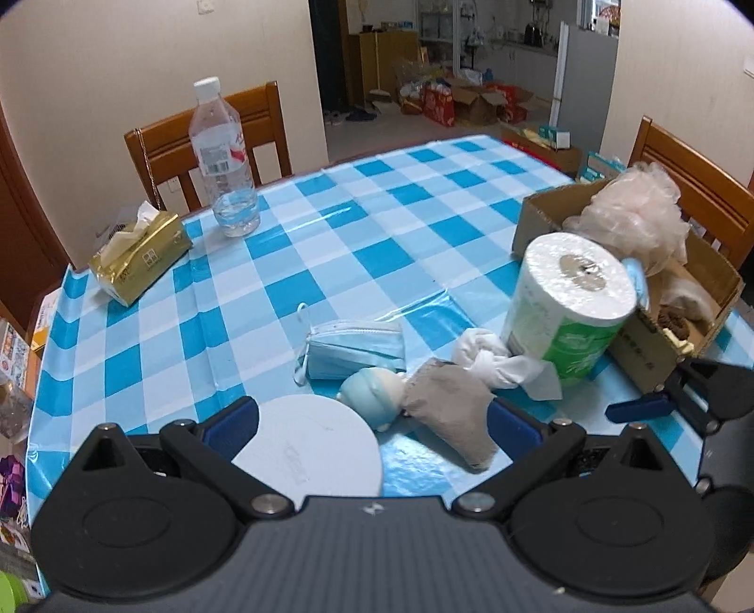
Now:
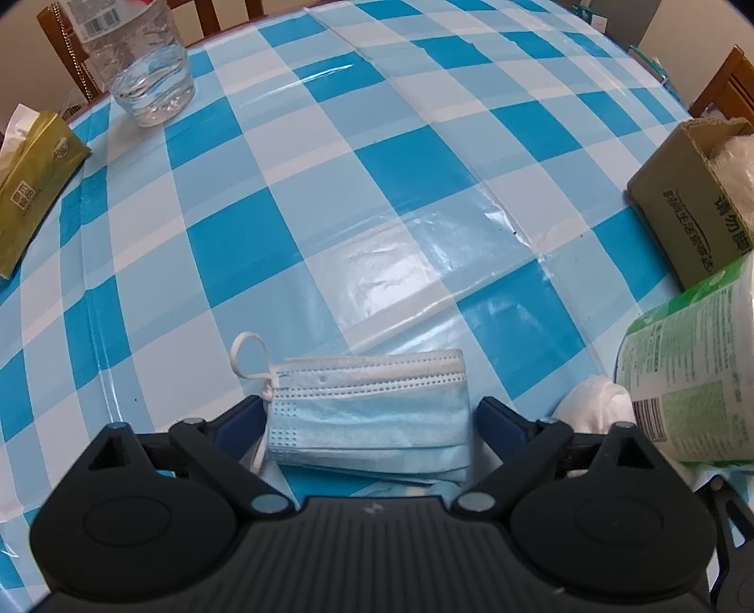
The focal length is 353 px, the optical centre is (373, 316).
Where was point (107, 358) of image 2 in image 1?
[213, 342]
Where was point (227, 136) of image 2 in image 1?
[284, 245]
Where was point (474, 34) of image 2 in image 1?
[425, 179]
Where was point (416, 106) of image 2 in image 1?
[385, 227]
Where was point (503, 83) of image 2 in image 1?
[438, 208]
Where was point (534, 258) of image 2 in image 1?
[444, 290]
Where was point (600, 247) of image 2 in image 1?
[489, 283]
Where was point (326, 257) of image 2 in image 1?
[337, 297]
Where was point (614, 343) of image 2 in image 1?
[499, 325]
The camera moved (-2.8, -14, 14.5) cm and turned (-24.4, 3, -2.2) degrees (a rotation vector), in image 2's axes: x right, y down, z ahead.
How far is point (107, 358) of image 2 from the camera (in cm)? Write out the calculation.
Match in image 1: (213, 342)
Lens distortion: too large to triangulate
Depth by eye ≈ 15.7 cm
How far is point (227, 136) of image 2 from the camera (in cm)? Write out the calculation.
Match in image 1: (284, 245)
Lens distortion: too large to triangulate
Depth by eye ≈ 20.1 cm
